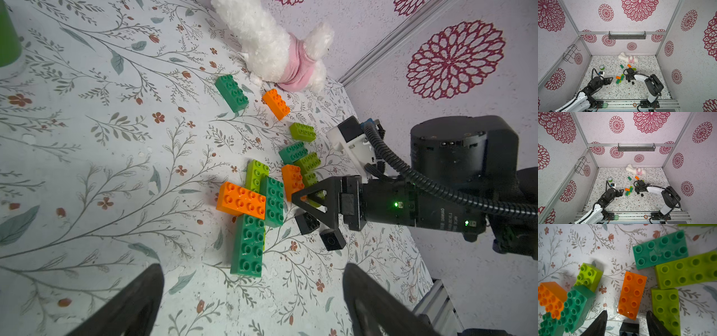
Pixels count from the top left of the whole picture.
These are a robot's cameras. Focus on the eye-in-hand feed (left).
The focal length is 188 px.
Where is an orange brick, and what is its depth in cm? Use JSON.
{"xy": [241, 200], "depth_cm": 24.1}
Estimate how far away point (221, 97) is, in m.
0.350
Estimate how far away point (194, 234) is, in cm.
23.0
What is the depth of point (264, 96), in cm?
41.9
